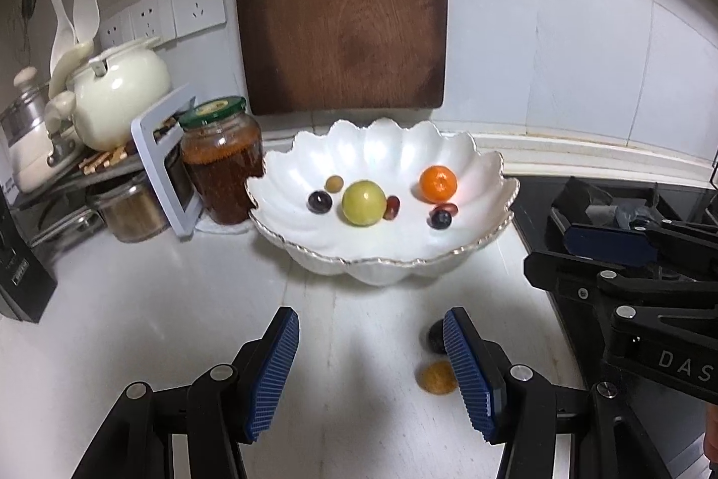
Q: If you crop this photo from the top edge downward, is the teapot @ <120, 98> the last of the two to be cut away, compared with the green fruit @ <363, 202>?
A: no
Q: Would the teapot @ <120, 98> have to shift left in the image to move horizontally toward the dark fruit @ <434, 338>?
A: no
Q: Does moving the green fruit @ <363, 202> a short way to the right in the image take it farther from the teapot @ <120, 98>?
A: yes
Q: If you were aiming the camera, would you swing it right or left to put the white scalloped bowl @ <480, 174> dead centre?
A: right
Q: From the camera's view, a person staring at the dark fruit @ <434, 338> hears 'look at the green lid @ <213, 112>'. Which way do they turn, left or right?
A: left
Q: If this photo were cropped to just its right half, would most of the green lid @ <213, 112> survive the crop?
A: no
